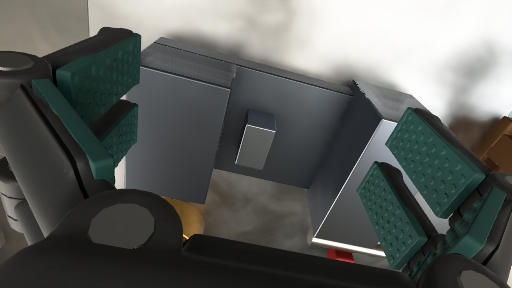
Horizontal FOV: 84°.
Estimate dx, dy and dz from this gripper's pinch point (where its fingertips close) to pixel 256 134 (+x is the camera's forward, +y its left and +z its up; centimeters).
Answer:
(14.1, 0.4, 0.0)

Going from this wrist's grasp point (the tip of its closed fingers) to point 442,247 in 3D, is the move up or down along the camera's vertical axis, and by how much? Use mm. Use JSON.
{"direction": "down", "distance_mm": 34}

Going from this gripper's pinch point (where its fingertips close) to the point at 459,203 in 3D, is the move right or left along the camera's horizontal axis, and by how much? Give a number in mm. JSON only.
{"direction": "right", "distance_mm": 61}

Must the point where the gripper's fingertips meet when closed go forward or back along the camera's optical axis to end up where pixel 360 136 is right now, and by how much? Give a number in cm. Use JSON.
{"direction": "forward", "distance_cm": 12.4}

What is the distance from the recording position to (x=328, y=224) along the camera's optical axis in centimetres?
29.1

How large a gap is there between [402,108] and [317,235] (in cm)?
15.2

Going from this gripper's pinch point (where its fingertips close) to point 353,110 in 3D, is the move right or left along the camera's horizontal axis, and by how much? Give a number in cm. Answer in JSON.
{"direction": "right", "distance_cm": 9.1}

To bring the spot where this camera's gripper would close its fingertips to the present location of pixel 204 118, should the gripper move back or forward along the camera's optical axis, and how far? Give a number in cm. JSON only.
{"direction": "forward", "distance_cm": 10.4}

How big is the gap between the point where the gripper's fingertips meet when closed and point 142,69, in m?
0.130

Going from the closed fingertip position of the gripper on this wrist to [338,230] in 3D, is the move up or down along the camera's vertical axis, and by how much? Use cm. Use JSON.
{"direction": "down", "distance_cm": 9.9}

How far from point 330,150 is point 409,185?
84 mm

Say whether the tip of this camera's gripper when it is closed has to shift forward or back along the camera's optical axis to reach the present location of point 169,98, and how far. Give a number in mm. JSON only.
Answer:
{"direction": "forward", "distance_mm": 95}

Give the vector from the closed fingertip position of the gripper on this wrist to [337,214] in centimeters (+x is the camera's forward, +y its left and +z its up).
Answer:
(15.4, -7.7, -7.9)

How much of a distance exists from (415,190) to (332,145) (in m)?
0.090

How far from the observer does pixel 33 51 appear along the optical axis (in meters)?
0.391

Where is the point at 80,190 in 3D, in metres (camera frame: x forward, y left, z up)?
(0.047, 0.029, -0.008)

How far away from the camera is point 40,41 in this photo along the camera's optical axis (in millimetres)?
384

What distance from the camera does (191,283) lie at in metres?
0.032

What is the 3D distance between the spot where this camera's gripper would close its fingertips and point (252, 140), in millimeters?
145

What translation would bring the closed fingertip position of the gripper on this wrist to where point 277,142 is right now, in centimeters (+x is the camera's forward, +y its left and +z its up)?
(18.7, -1.9, -0.7)
